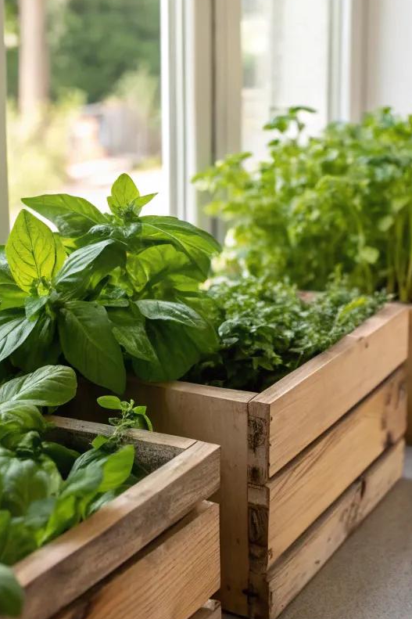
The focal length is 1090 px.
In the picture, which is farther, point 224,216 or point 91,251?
point 224,216

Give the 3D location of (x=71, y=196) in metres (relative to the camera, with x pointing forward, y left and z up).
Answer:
(0.89, 0.11, 0.09)

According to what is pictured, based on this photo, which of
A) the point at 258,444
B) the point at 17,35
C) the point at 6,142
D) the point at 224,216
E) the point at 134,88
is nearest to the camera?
the point at 258,444

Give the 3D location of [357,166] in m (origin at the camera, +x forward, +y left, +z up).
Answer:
(1.28, -0.18, 0.17)

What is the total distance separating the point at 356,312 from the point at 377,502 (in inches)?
7.7

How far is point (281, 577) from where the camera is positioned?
91 centimetres

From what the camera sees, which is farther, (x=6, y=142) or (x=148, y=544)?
(x=6, y=142)

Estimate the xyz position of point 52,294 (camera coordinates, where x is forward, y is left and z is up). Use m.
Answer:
(0.82, 0.11, 0.01)

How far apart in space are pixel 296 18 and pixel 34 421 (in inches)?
48.0

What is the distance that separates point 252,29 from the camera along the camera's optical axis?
1670 mm

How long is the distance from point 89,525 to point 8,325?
20 cm

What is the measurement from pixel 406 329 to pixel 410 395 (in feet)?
0.53

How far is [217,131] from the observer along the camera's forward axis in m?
1.57

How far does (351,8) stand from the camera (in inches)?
75.6

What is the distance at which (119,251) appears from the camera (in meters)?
0.83

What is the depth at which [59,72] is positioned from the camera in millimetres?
7811

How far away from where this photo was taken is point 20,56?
7.49 meters

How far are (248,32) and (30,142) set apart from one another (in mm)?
5598

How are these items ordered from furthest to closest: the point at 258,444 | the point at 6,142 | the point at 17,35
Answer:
the point at 17,35 > the point at 6,142 > the point at 258,444

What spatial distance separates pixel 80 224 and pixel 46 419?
0.16 metres

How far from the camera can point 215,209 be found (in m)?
1.38

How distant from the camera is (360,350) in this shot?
1.03 metres
